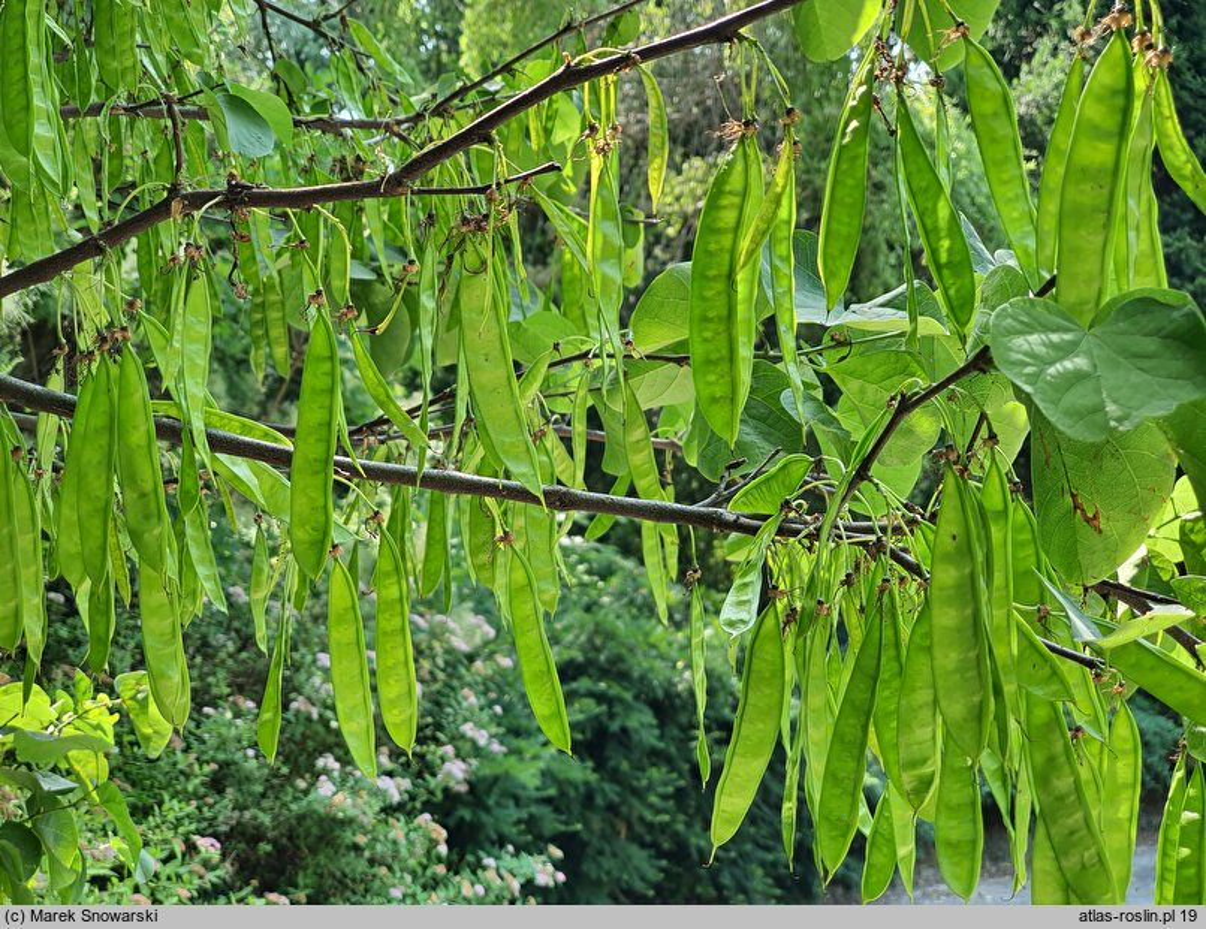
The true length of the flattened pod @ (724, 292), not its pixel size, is 9 cm.
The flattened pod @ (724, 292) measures 2 cm across.
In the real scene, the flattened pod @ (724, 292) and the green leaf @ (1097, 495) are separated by 13 cm, point to point.
